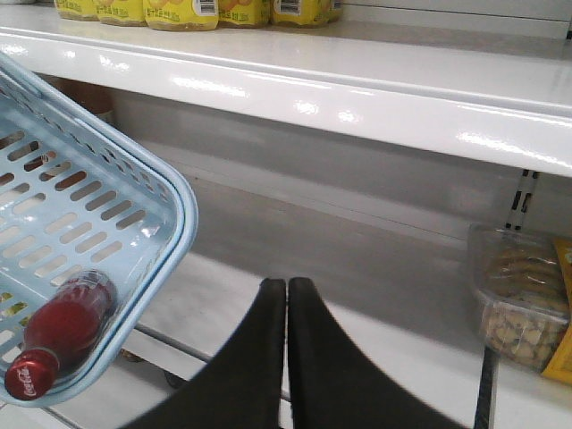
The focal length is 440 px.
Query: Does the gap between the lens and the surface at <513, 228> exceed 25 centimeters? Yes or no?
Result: Yes.
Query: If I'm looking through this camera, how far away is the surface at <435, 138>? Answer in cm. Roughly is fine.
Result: 24 centimeters.
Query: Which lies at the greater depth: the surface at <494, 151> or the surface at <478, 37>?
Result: The surface at <478, 37>.
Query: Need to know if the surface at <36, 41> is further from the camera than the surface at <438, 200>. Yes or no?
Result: No.
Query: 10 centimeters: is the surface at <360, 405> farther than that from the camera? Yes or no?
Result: No.
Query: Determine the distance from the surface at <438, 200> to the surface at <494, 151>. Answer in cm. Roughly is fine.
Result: 42 centimeters.
